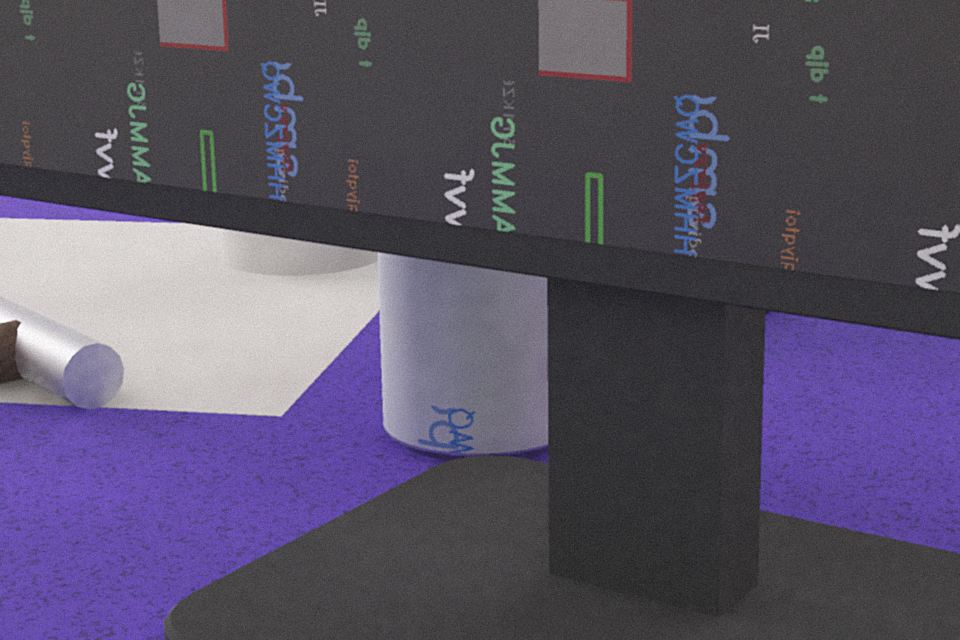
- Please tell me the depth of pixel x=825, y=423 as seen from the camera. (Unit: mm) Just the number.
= 667
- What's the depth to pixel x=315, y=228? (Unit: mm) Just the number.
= 521
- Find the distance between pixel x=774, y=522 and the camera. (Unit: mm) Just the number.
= 549
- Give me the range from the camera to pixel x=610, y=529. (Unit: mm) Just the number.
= 498
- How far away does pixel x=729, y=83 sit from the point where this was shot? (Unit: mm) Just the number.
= 433
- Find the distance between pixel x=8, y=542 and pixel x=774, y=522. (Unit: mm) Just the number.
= 246
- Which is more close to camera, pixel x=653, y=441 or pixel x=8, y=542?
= pixel x=653, y=441
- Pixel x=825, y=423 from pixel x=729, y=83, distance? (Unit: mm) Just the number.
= 262
